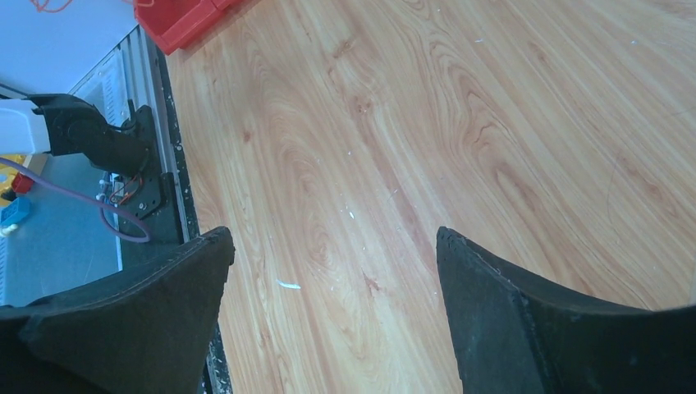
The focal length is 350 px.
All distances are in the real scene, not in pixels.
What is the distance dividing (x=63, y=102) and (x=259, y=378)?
1.372 ft

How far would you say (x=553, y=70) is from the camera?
314mm

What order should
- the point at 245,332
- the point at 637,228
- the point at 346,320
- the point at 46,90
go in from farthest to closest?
1. the point at 46,90
2. the point at 245,332
3. the point at 346,320
4. the point at 637,228

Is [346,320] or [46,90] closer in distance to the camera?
[346,320]

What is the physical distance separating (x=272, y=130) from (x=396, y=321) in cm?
27.8

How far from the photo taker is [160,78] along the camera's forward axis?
611mm

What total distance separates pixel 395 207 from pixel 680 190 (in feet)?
0.719

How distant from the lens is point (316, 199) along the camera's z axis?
1.314 feet

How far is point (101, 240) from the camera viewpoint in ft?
1.861

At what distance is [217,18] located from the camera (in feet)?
1.809

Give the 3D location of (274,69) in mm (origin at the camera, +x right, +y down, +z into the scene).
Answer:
(-96, -172, 482)

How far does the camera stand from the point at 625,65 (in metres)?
0.289

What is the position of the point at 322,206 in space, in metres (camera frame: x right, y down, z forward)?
(-0.025, 0.013, 0.394)

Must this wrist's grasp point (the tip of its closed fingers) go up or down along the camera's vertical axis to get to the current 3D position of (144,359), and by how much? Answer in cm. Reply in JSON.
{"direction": "down", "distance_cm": 2.2}

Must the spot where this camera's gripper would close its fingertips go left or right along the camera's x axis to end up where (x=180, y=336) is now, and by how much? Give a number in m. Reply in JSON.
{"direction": "left", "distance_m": 0.042}

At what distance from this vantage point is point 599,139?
285 millimetres

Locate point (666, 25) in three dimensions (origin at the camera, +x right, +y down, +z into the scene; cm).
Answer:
(26.0, -13.7, 28.3)

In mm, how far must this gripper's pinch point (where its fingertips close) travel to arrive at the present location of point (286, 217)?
272

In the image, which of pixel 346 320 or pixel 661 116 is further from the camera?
pixel 346 320

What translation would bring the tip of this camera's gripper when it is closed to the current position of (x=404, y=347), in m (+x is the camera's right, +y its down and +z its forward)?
(0.060, 0.121, 0.169)

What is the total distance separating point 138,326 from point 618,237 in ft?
1.034

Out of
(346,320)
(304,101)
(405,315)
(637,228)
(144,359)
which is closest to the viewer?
(144,359)

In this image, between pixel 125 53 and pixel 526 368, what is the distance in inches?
32.70

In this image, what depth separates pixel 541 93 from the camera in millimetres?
315

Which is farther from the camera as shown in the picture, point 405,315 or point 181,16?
point 181,16

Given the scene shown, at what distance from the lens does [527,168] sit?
305mm

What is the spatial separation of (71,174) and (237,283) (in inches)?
18.92
